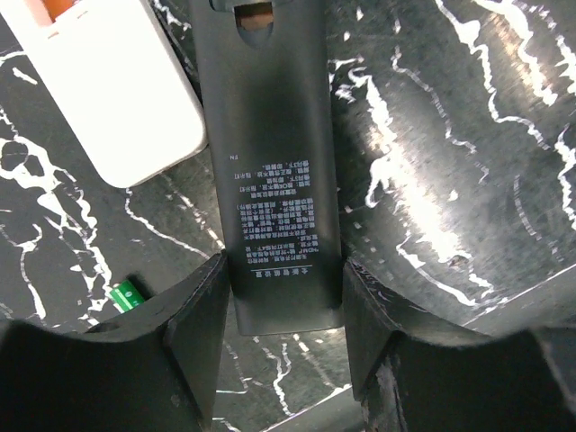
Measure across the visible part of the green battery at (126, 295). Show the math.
Real size ≈ 1.2 cm
Edges: (115, 303), (137, 289)
Size in pixels = sqrt((137 - 115)^2 + (303 - 289)^2) = 26 px
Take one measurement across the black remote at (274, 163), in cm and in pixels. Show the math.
Real size ≈ 4.4 cm
Edges: (213, 168), (334, 160)
Size in pixels = sqrt((334 - 213)^2 + (168 - 160)^2) = 121 px
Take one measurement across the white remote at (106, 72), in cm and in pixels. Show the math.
Real size ≈ 4.9 cm
Edges: (56, 103), (165, 36)
Size in pixels = sqrt((165 - 56)^2 + (103 - 36)^2) = 128 px
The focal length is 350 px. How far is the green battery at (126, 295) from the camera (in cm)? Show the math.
Distance from the camera = focal length * real size / size in pixels = 350 * 1.2 / 26 = 16.2 cm
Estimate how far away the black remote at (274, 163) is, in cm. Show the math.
Distance from the camera = focal length * real size / size in pixels = 350 * 4.4 / 121 = 12.7 cm
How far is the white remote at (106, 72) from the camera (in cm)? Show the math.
Distance from the camera = focal length * real size / size in pixels = 350 * 4.9 / 128 = 13.4 cm
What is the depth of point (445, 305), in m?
0.153
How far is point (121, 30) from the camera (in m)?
0.121
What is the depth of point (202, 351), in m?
0.093
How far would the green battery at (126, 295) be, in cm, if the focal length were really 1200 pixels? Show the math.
Distance from the camera = focal length * real size / size in pixels = 1200 * 1.2 / 26 = 55.4 cm
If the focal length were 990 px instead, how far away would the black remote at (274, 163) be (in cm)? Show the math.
Distance from the camera = focal length * real size / size in pixels = 990 * 4.4 / 121 = 36.0 cm
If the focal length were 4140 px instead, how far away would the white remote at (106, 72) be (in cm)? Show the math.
Distance from the camera = focal length * real size / size in pixels = 4140 * 4.9 / 128 = 158.5 cm
